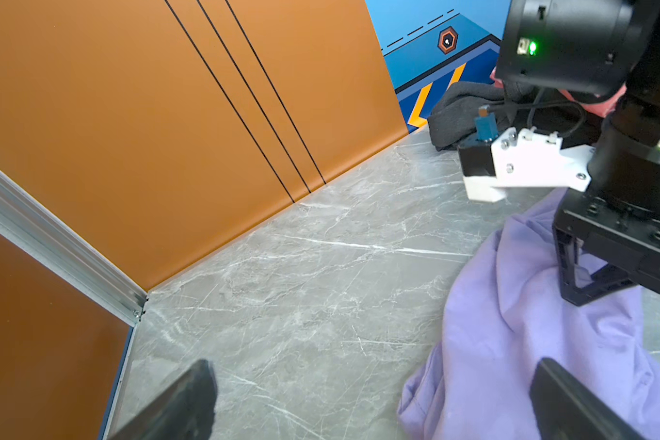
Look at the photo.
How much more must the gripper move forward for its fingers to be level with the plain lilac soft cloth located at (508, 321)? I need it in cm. 14.2
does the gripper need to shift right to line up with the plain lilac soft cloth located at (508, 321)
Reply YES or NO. YES.
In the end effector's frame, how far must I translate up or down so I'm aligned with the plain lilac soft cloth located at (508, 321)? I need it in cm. down: 13.3
